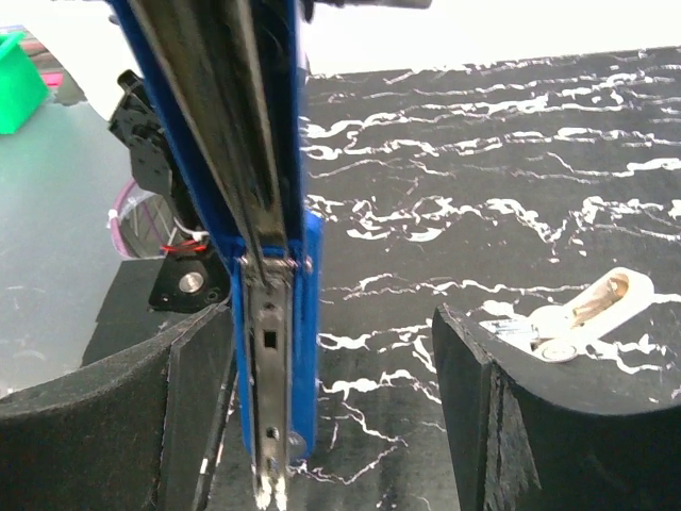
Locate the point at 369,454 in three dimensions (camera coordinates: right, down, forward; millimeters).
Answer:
(18, 119, 275)

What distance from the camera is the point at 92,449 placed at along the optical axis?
0.07 metres

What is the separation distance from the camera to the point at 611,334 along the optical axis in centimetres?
30.2

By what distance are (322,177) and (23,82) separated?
17.96 inches

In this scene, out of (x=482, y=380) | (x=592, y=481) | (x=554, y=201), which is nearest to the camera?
(x=592, y=481)

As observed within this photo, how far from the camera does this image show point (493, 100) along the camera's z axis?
494 millimetres

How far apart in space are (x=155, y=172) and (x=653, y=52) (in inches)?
21.50

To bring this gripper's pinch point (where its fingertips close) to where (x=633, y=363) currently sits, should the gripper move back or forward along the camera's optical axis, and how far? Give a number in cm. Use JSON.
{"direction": "forward", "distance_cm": 13.8}

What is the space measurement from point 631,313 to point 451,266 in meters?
0.13

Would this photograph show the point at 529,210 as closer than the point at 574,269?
No

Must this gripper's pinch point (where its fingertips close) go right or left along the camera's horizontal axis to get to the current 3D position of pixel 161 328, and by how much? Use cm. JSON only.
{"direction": "left", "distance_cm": 13.5}

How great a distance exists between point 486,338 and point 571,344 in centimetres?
20.7

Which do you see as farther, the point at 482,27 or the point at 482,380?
the point at 482,27

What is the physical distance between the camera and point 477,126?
0.47 meters

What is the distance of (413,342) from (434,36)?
41.0 cm

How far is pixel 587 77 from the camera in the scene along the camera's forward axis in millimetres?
498

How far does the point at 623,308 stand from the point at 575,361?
0.196ft

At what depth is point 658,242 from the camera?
34.4 cm

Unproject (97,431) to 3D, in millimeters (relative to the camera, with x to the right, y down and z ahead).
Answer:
(-38, 28, 73)

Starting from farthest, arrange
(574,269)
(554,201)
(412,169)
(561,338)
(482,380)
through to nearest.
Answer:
(412,169) → (554,201) → (574,269) → (561,338) → (482,380)

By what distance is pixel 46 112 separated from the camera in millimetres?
626

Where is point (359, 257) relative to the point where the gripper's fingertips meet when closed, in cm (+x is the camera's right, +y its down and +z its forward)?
(1.9, -1.8, 22.8)

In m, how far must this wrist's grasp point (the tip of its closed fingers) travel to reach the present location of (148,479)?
0.07

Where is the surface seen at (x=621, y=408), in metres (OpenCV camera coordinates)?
(0.038, 0.020, 0.060)

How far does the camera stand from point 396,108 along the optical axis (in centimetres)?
51.0

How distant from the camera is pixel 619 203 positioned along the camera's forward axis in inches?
14.72
